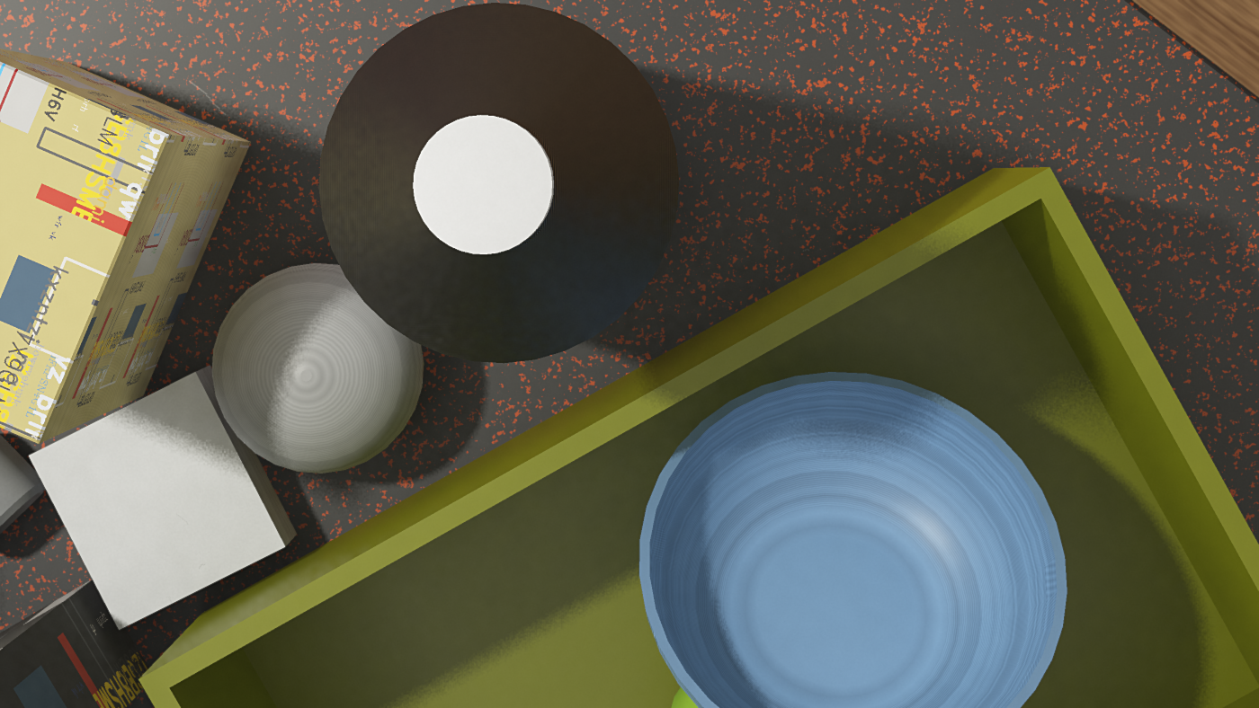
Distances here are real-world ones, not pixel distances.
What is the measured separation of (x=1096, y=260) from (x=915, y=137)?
131 mm

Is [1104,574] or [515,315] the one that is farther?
[1104,574]

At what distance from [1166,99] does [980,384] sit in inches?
4.39

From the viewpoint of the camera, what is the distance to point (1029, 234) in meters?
0.854

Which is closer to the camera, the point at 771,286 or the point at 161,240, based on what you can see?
the point at 161,240

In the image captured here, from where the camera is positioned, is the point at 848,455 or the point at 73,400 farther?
the point at 848,455

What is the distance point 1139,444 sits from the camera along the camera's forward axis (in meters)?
0.872

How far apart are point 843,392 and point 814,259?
0.241 ft

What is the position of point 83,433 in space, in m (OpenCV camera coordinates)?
(-0.174, 0.025, 0.878)

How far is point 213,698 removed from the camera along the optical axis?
83.8 cm

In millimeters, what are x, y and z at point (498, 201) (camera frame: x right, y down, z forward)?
(-28, -33, 595)

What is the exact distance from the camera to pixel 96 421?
87.8 centimetres

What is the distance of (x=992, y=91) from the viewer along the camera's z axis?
2.964ft

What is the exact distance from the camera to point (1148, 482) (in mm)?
903

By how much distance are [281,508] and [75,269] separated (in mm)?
185

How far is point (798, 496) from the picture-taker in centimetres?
86.2

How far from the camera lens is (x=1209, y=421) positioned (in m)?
0.911
